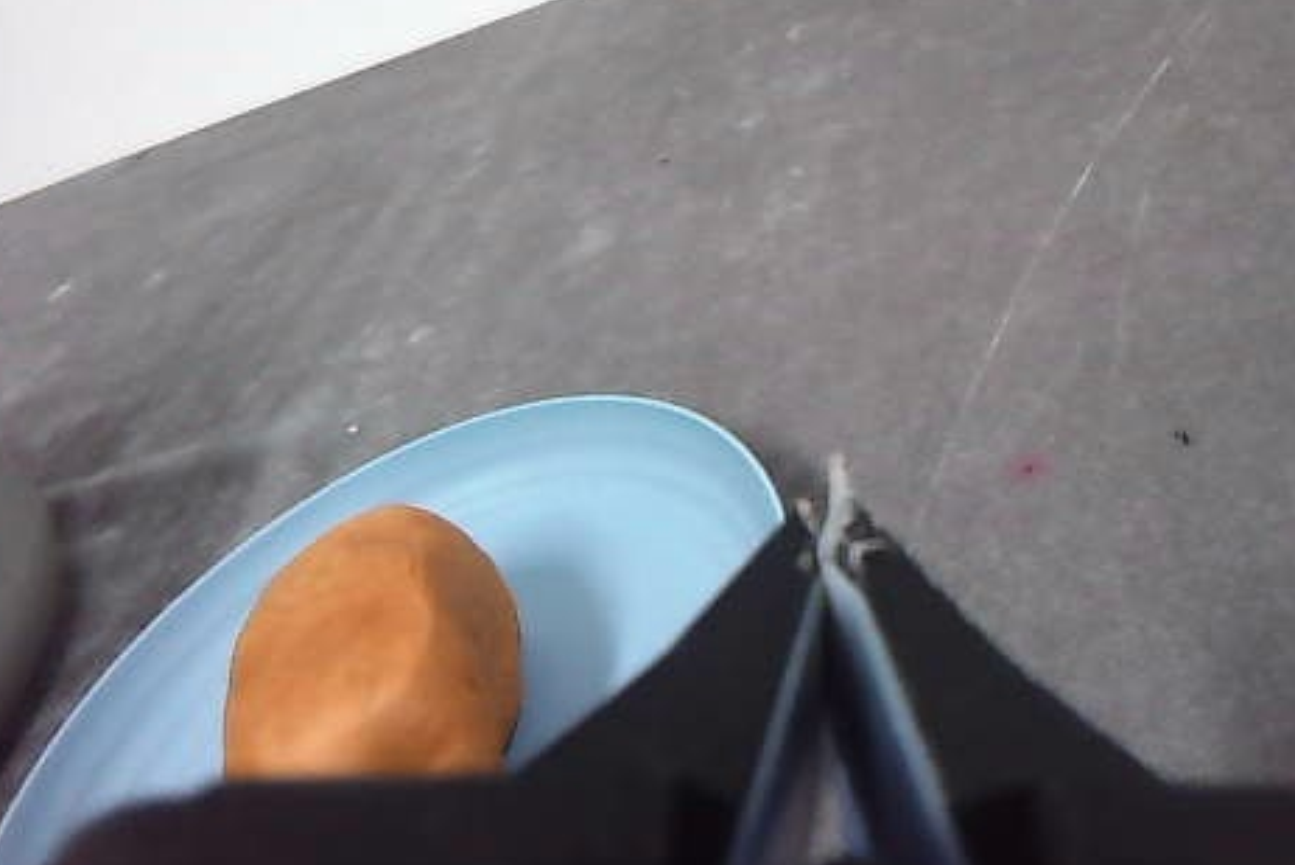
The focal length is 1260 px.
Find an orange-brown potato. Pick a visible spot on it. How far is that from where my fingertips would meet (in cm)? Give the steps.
Where the fingertips would meet: at (829, 536), depth ≈ 13.4 cm
Orange-brown potato: at (376, 662), depth ≈ 24.7 cm
Ahead = object depth − fingertip depth = 24.7 − 13.4 = 11.3 cm
Right of the fingertips ≈ -8.9 cm
Down from the fingertips ≈ 4.6 cm
Distance = √(ahead² + right² + down²) = √(11.3² + (-8.9)² + 4.6²) = 15.1 cm
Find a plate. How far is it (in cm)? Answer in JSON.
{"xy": [619, 508], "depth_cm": 33.7}
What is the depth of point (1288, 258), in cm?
32.7
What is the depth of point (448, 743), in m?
0.250
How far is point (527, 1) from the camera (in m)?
0.779
